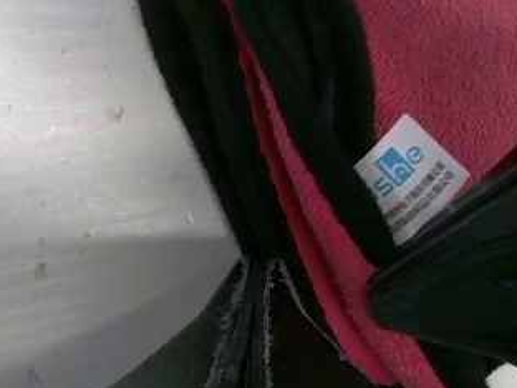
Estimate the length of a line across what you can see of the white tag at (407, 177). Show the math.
True size ~ 1.9 cm
Edges: (379, 207), (439, 145)
Apparent size = sqrt((439 - 379)**2 + (207 - 145)**2) = 86 px
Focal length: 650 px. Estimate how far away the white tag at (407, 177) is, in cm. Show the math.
Depth = focal length * true size / apparent size = 650 * 1.9 / 86 = 14.4 cm
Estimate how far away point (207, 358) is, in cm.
8.9
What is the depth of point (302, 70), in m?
0.133
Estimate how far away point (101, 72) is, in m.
0.137
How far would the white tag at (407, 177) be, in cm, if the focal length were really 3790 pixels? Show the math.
Depth = focal length * true size / apparent size = 3790 * 1.9 / 86 = 83.7 cm
